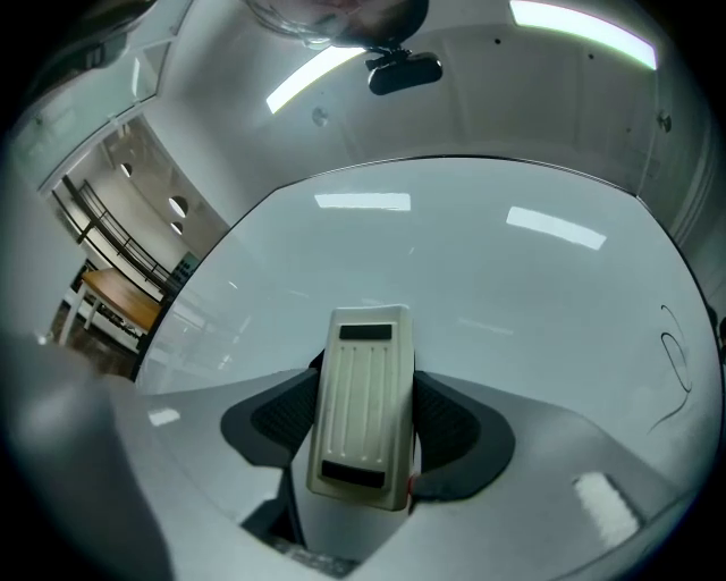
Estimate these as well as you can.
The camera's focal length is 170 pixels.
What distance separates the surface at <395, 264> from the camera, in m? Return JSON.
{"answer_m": 0.172}
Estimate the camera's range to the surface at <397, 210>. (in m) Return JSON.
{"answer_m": 0.233}
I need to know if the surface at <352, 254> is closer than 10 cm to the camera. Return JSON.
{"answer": false}
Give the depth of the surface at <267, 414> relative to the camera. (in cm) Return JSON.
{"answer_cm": 4.9}
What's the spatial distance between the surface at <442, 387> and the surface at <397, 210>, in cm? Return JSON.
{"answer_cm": 23.1}
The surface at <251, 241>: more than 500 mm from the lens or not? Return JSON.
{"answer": false}
